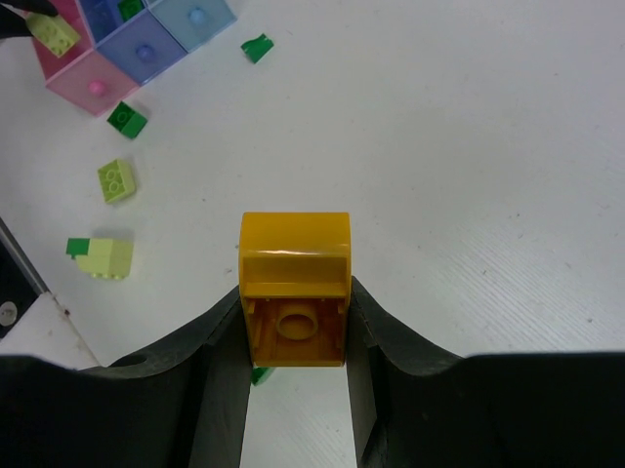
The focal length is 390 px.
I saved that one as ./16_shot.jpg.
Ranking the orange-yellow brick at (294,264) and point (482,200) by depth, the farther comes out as point (482,200).
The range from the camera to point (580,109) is 34.1 cm.
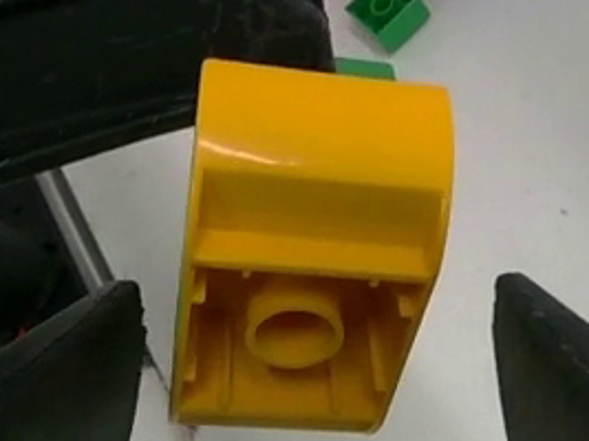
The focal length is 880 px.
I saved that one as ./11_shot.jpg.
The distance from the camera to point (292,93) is 10.6 cm.
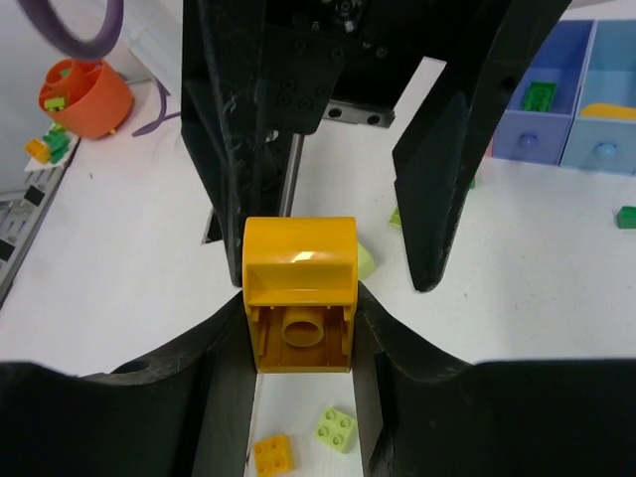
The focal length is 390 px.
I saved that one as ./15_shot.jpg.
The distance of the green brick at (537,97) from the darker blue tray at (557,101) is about 2.6 cm.
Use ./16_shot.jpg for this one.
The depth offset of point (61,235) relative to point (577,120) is 13.9 cm.
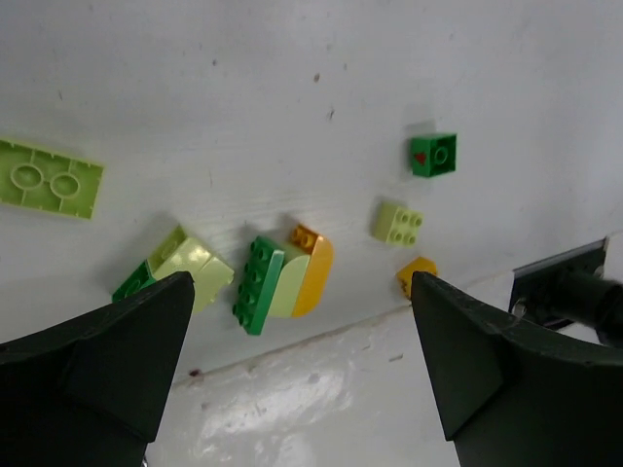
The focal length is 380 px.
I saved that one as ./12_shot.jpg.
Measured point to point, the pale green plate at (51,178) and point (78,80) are 5.5 cm apart.
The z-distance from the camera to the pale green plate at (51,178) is 18.9 cm.
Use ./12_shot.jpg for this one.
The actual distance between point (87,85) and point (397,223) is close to 23.0 cm.
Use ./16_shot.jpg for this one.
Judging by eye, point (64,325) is 44.9 cm from the camera.
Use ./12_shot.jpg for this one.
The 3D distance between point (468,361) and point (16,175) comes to 21.1 cm.
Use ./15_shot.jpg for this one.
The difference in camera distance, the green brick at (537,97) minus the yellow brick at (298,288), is 38.2 cm.
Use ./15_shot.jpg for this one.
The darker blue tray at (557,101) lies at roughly 49.6 cm from the camera.
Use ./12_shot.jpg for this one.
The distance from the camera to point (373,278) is 34.1 cm.
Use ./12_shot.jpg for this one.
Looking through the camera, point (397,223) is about 31.1 cm away.
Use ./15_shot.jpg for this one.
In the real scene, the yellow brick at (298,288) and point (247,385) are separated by 3.1 cm, point to point.
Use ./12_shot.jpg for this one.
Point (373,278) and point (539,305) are 27.6 cm apart.
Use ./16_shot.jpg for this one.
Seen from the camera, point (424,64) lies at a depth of 38.9 cm.
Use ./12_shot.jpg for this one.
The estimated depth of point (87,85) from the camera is 20.2 cm.
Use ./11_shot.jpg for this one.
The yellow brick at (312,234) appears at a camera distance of 10.9 cm.
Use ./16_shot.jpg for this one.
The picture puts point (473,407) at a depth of 3.4 cm.
